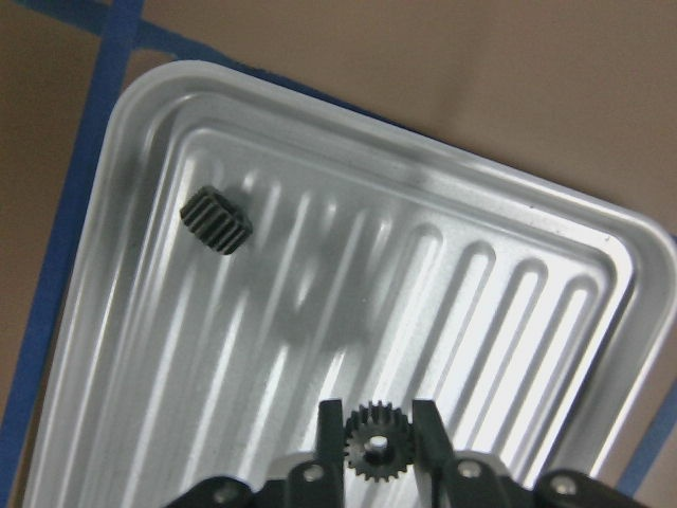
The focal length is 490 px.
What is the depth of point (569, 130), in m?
0.17
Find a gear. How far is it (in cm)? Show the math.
Position in the image: (379, 443)
Edge pixels: (379, 401), (379, 479)
Size in pixels = 479 − 401 = 78 px
Actual size ≈ 2.3 cm
Depth = focal length × actual size / size in pixels = 490 × 2.3 / 78 = 14.4 cm
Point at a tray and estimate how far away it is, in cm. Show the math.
Position in the image: (409, 267)
Edge pixels: (73, 274), (630, 406)
Size in pixels = √((630 − 73)² + (406 − 274)²) = 572 px
Actual size ≈ 20.8 cm
Depth = focal length × actual size / size in pixels = 490 × 20.8 / 572 = 17.8 cm
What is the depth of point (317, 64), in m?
0.16
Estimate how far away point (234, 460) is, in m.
0.19
